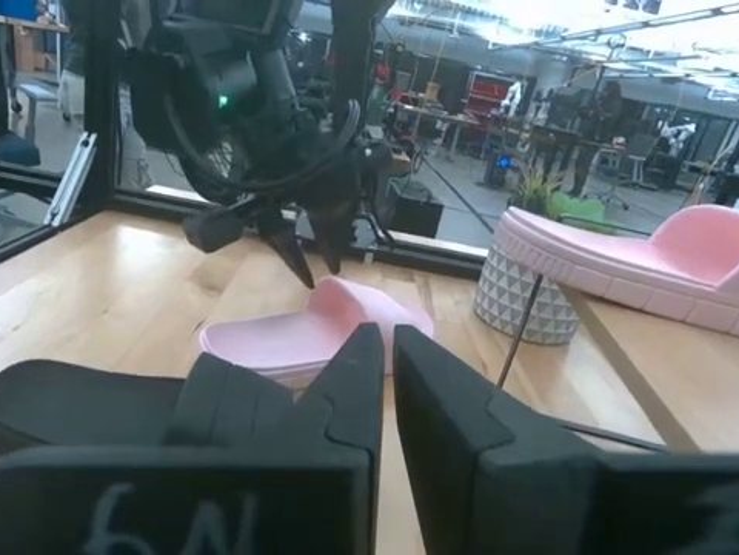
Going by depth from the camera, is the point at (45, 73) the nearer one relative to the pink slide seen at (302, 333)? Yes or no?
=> no
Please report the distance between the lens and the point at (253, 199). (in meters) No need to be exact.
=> It's about 0.37 m away.
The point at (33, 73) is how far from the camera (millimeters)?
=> Looks like 3267 mm.
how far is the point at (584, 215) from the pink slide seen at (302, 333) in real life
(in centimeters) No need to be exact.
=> Straight line: 34 cm.
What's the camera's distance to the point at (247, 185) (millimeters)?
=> I'd estimate 346 mm.
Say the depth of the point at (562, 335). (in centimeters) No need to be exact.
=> 61 cm.
